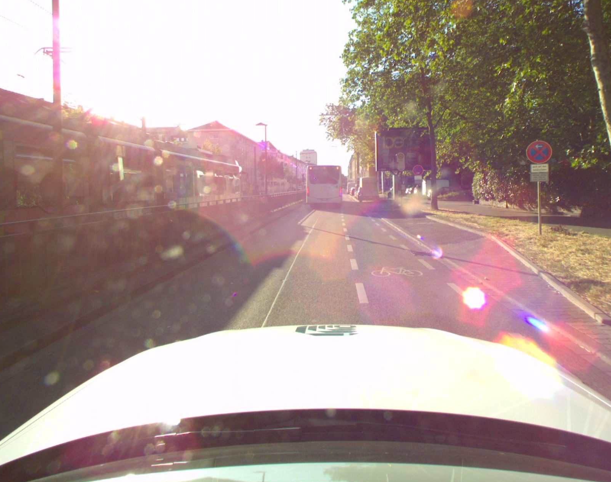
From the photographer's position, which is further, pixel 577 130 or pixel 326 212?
pixel 326 212

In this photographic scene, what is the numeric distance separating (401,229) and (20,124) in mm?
10702

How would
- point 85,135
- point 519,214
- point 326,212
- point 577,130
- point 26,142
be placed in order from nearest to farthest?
point 26,142, point 85,135, point 577,130, point 519,214, point 326,212

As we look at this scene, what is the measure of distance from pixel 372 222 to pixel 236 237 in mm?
7157

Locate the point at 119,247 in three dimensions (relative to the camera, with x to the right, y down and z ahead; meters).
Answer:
(-2.87, 0.08, 5.98)

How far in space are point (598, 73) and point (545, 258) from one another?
13.7ft

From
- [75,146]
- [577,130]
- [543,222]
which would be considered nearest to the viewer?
[75,146]

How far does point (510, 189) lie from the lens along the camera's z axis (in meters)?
20.7

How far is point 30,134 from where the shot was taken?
7375mm

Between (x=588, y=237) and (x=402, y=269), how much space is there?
618 cm

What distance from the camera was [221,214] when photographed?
11023 millimetres

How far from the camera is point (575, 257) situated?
6842 millimetres

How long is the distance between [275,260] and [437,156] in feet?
64.1

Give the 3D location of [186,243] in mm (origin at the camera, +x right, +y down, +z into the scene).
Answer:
(-2710, 26, 8736)

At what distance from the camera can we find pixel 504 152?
17.0 meters

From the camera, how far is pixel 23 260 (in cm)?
428

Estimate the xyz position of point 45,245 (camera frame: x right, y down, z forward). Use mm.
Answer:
(-3047, 26, 4560)

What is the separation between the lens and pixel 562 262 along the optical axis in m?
6.43

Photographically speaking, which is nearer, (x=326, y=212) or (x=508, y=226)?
(x=508, y=226)

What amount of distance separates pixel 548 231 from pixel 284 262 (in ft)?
25.8

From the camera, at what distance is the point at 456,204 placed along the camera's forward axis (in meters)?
27.8

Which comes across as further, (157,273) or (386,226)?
(386,226)

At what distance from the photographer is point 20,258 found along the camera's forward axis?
13.8 ft
